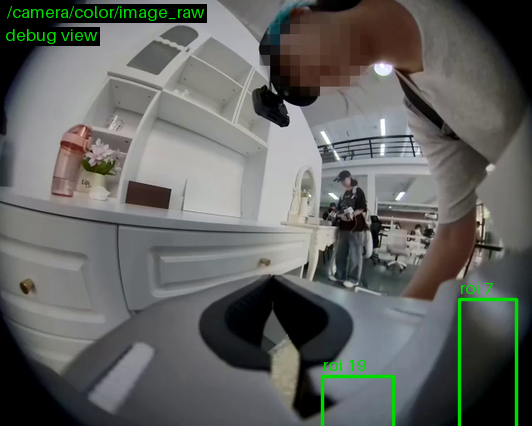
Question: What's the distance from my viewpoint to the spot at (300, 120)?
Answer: The spot at (300, 120) has a depth from the camera of 159.5 cm.

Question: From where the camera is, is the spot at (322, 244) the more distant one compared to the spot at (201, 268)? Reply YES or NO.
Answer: YES.

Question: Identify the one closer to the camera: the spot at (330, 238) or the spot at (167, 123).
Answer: Of the two, the spot at (330, 238) and the spot at (167, 123), the one nearest the camera is the spot at (167, 123).

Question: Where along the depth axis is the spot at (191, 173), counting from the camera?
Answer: The camera sees the spot at (191, 173) at a depth of 68.1 cm.

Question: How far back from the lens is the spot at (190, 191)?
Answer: The spot at (190, 191) lies at roughly 67.3 cm from the camera.

